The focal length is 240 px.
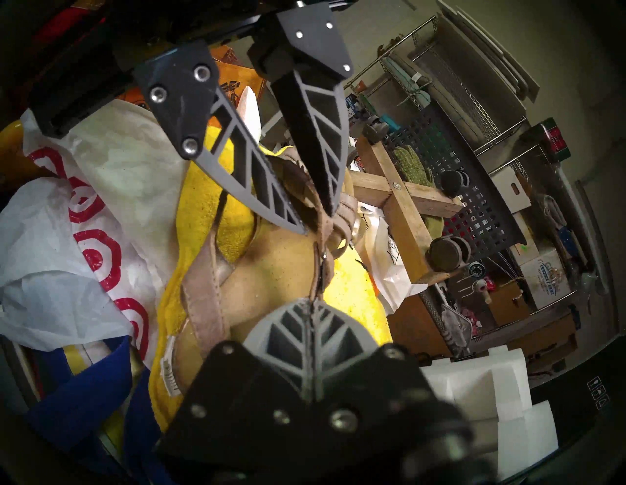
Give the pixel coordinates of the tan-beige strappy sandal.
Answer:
(271, 271)

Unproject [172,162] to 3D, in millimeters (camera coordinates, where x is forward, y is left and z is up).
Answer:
(176, 108, 58)

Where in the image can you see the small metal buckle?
(323, 255)

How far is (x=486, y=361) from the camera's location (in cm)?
80.9

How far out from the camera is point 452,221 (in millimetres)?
662

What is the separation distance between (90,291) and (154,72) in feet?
0.390

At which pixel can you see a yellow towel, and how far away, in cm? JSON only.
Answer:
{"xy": [349, 288], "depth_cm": 28.6}

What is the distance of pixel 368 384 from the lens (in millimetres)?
59

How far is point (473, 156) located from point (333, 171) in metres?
0.658

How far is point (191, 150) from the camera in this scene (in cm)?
9.3

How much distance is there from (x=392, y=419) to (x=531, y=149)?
233.9cm

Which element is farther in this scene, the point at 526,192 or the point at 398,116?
the point at 398,116

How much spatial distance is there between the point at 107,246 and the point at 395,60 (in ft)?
9.083

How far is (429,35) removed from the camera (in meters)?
1.898

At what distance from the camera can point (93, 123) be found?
12.7 cm

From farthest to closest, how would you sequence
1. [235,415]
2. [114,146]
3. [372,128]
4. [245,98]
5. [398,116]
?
[398,116] > [372,128] > [245,98] > [114,146] > [235,415]

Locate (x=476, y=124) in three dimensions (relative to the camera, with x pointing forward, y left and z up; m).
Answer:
(1.755, -1.383, 0.929)

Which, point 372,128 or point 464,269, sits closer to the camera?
point 372,128

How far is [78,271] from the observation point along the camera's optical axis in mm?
112

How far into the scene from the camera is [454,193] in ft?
1.414
